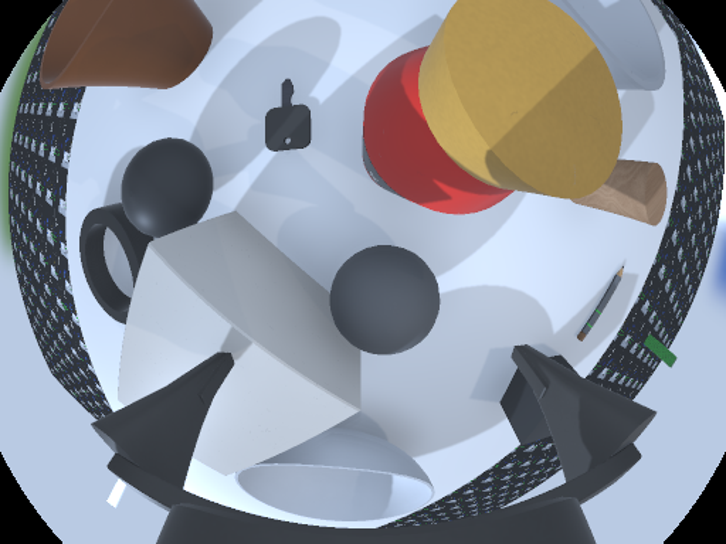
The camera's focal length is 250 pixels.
Of the bowl located at (339,485) and the spot at (236,265), which lies nearer to the camera?
[a] the bowl located at (339,485)
[b] the spot at (236,265)
Answer: b
What's the z-distance of the ball located at (384,299) from the camera?
[a] 4.0 inches
[b] 2.5 inches
Answer: a
So how far away from us is the box located at (248,320) in this picture?
[a] 3.4 inches
[b] 1.7 inches
Answer: a
Looking at this photo, what's the depth of the cylinder located at (627,193)?
[a] 1.4 inches
[b] 3.0 inches
Answer: b
Now find how far the key located at (288,123) is from the cylinder located at (627,193).
[a] 7.6 inches
[b] 14.8 inches
Answer: a
